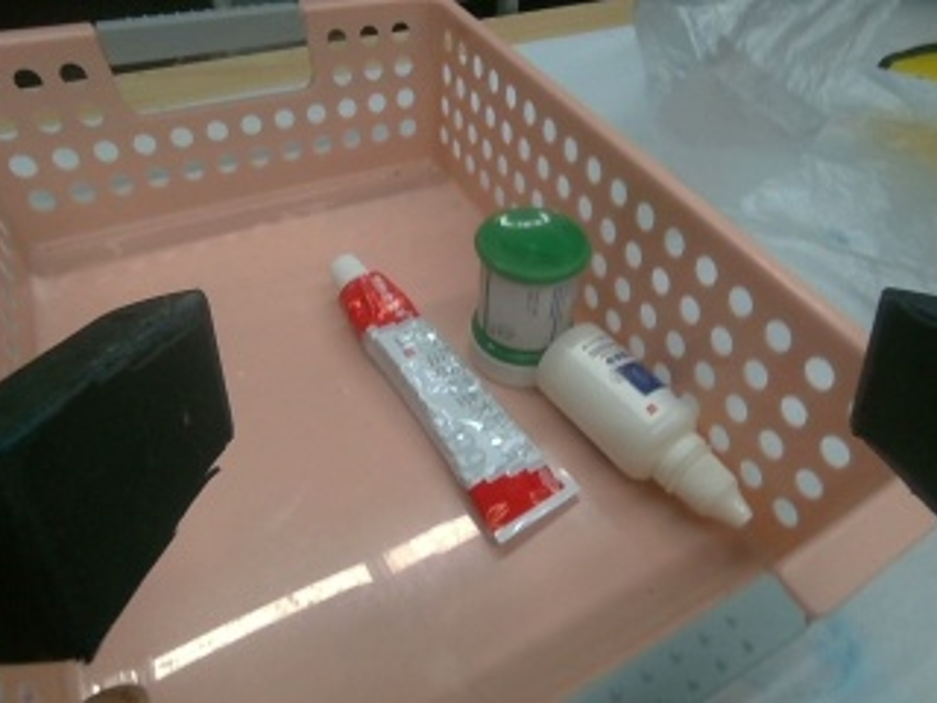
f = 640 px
The object referred to as the small green-capped jar is roughly 5.6 cm long.
A grasp on the small green-capped jar requires a jaw opening of about 3.2 cm.
The estimated distance from the pink perforated basket at (710, 294) to the small green-capped jar at (528, 285) is 5.7 cm.
From the red-and-white tube at (455, 396) to the white dropper bottle at (636, 420) it is 6.3 cm.
From the lens, the red-and-white tube is about 22.1 cm away.
The estimated depth of the small green-capped jar from the camera is 20.7 cm.
